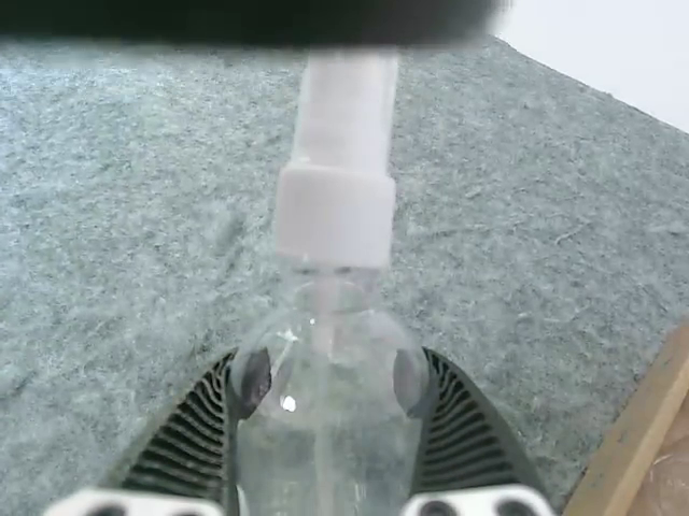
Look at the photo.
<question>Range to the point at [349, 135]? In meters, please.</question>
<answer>0.106 m</answer>
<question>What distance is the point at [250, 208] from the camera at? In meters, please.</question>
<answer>0.270 m</answer>
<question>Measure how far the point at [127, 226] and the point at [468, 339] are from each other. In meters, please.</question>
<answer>0.187 m</answer>
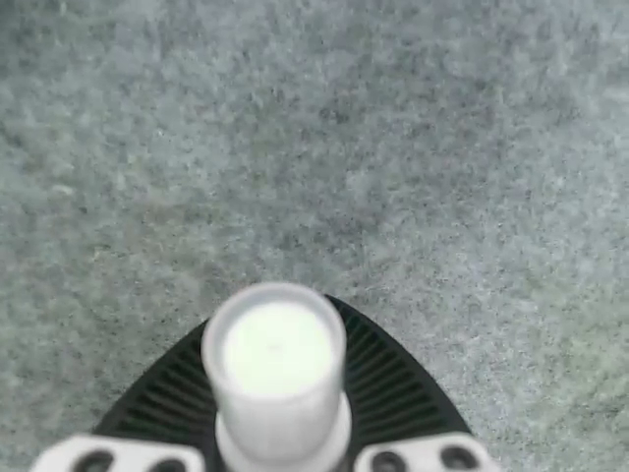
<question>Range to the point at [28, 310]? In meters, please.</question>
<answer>0.145 m</answer>
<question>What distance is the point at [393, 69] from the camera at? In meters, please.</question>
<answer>0.139 m</answer>
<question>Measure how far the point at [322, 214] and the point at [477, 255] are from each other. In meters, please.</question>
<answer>0.057 m</answer>
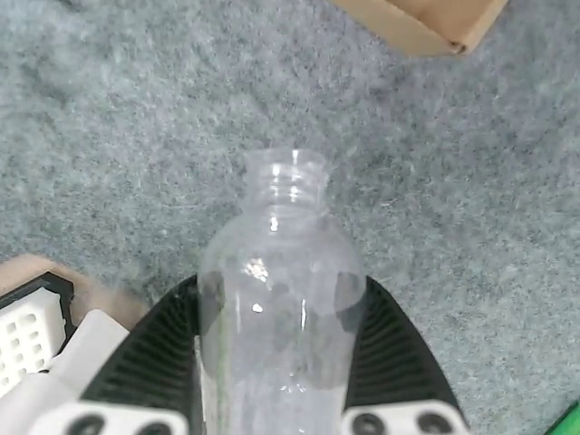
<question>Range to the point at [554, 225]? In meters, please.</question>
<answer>0.218 m</answer>
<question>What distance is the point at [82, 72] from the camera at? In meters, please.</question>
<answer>0.176 m</answer>
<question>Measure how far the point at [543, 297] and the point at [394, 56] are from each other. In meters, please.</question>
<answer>0.160 m</answer>
